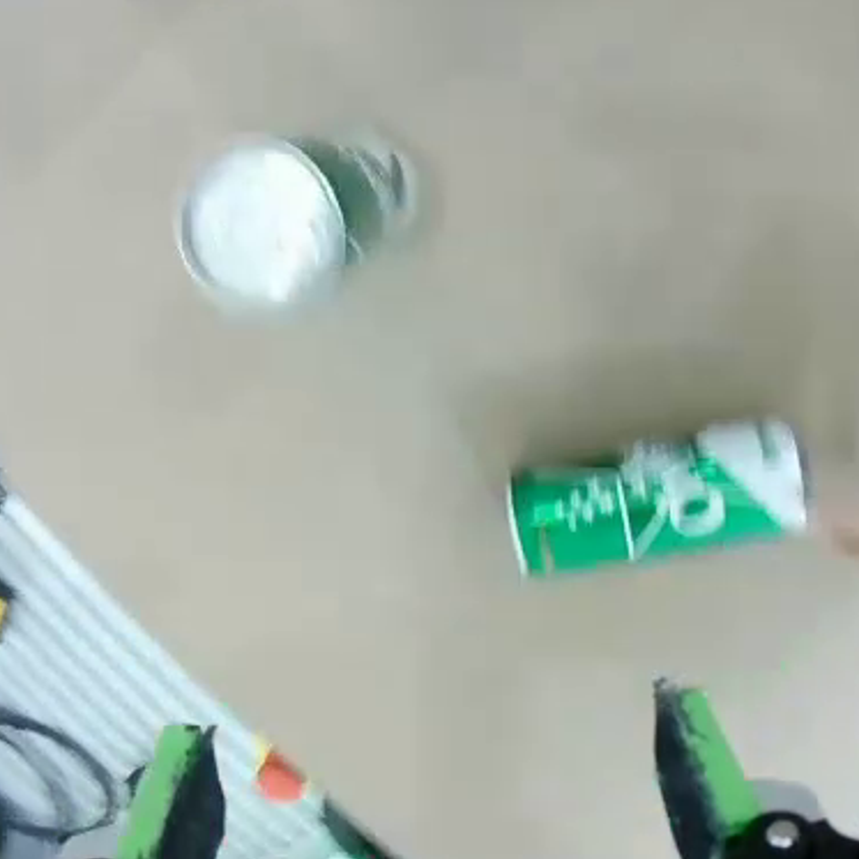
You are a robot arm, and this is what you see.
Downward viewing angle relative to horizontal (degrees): 67
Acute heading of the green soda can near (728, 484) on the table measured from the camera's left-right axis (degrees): 15
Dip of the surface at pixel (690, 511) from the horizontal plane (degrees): 14
